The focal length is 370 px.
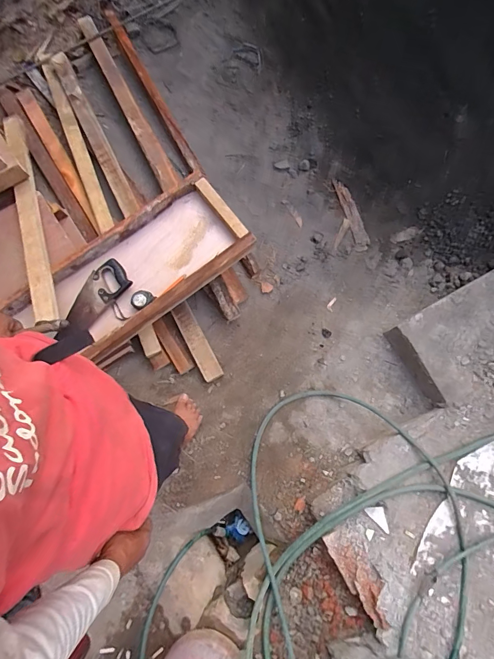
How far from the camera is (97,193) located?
1400mm

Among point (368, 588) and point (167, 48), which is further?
point (167, 48)

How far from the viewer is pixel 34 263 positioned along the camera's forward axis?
111.0 cm

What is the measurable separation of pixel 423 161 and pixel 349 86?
423 mm

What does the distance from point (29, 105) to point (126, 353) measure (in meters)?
1.101

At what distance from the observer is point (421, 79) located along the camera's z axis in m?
1.393

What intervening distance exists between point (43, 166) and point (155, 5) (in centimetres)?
91.0

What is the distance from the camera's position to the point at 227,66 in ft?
5.170

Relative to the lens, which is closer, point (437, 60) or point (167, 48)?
point (437, 60)

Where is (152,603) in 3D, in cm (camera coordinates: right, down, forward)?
(-30.0, 87.1, 118.7)

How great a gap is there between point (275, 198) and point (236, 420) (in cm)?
86.1

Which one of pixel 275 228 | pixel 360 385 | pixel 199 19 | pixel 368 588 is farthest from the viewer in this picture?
pixel 199 19

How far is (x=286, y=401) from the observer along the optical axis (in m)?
1.305

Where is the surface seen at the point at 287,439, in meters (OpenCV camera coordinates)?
(0.137, 0.373, 1.269)

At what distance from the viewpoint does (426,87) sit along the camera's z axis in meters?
1.387

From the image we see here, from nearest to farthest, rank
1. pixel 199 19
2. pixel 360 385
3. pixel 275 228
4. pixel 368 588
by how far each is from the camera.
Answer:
1. pixel 368 588
2. pixel 360 385
3. pixel 275 228
4. pixel 199 19

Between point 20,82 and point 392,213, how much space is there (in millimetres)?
1588

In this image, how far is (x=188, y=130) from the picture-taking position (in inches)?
60.33

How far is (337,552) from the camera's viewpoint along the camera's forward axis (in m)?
1.113

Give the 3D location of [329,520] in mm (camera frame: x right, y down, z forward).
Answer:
(249, 579, 1133)

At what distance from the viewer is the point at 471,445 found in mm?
1145

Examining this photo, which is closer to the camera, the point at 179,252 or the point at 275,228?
the point at 179,252

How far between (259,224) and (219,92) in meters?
0.614
